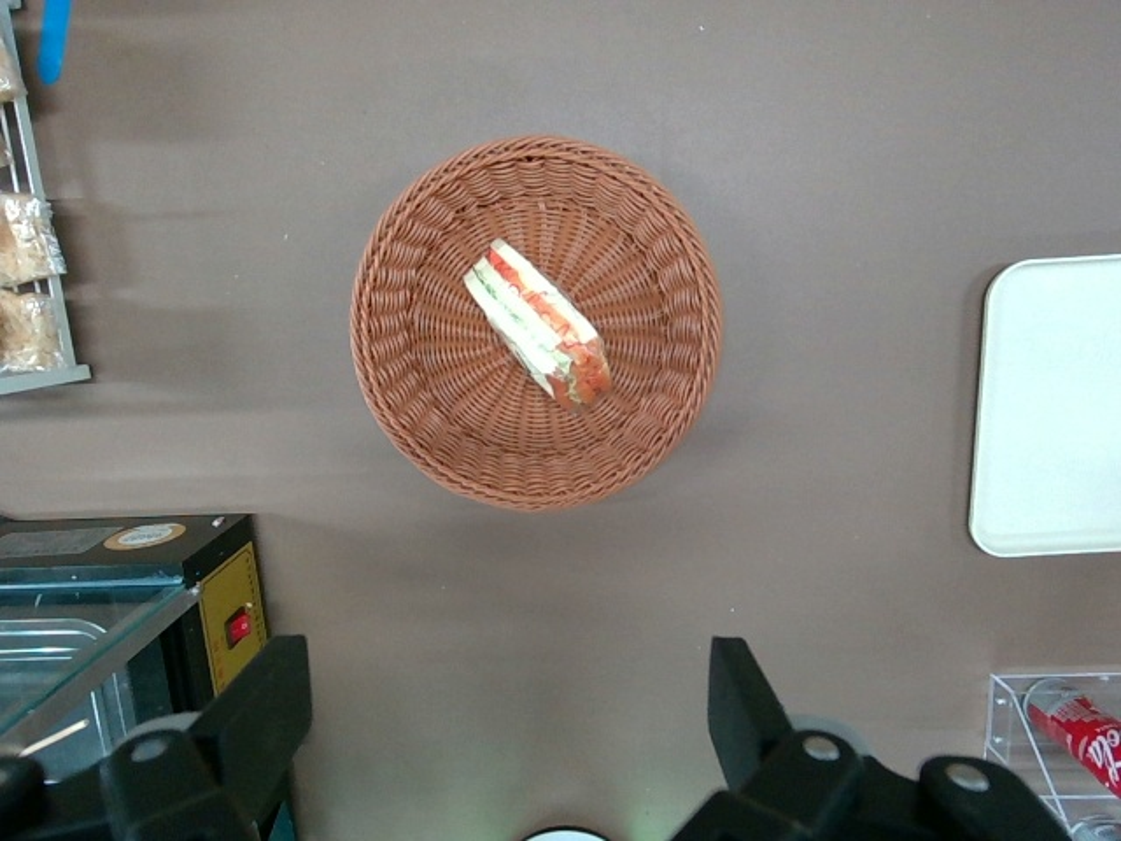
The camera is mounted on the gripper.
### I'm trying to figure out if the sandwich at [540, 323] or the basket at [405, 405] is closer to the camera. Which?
the sandwich

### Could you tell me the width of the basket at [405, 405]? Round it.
29 cm

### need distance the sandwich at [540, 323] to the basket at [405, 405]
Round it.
16 cm

